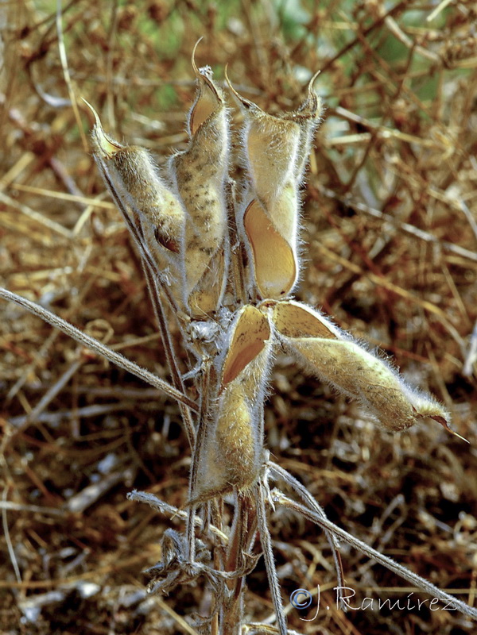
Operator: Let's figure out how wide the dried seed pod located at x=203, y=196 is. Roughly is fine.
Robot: 9 millimetres.
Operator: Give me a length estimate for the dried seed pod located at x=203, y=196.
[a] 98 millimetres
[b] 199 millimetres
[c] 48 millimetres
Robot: c
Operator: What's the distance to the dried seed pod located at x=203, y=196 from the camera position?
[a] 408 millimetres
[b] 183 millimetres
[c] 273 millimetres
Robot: b
